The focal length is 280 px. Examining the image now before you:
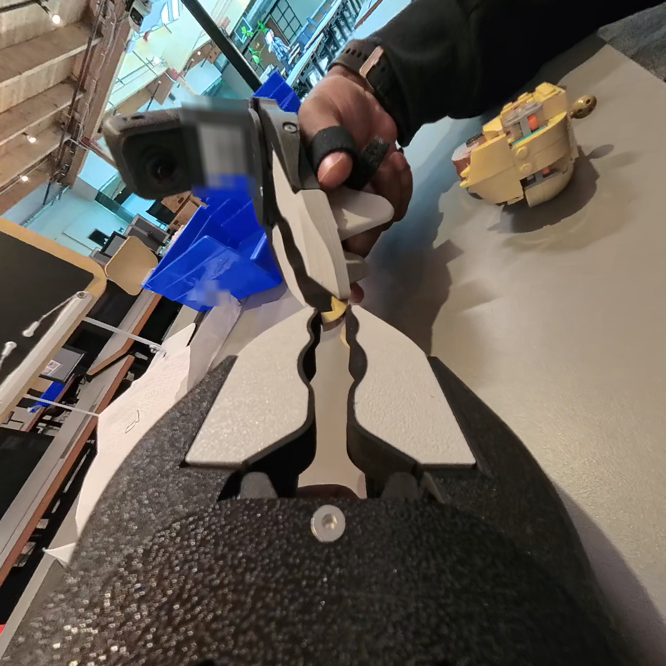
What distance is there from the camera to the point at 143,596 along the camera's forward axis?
1.61 inches

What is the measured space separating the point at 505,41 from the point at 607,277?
0.20 metres

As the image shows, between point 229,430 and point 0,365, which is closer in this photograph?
point 229,430

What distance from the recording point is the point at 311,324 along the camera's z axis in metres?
0.12

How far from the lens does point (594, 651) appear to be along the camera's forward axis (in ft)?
0.12

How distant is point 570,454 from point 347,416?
0.11 m

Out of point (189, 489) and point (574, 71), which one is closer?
point (189, 489)

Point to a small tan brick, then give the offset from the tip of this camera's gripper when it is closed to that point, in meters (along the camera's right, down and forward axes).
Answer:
(333, 313), offset (0.001, 0.001, 0.000)

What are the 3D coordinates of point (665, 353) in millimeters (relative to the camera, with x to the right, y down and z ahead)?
(123, 8, 103)

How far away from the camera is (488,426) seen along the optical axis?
71 millimetres

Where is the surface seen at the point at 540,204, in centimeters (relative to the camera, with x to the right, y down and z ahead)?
(12.6, -7.8, 17.0)

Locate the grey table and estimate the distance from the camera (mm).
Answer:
(540,360), 128 mm

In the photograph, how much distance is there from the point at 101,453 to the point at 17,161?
7.74 metres

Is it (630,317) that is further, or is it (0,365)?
(0,365)

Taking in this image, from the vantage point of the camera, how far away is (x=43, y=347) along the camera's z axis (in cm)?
42.5

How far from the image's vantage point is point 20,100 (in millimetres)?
4582

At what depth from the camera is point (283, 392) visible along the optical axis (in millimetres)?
80

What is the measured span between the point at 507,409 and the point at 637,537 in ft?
0.17

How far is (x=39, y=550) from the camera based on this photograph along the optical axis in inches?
45.89
